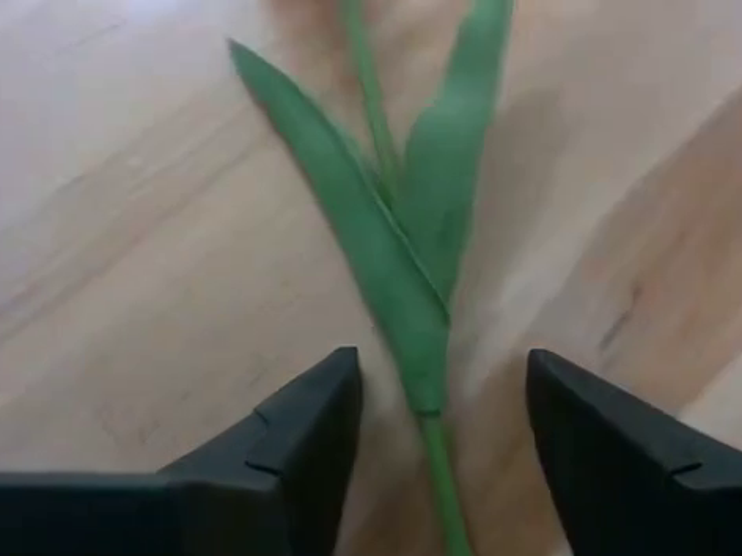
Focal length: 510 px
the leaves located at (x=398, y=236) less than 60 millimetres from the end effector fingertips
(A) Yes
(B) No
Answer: A
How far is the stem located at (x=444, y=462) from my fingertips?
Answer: 21 millimetres.
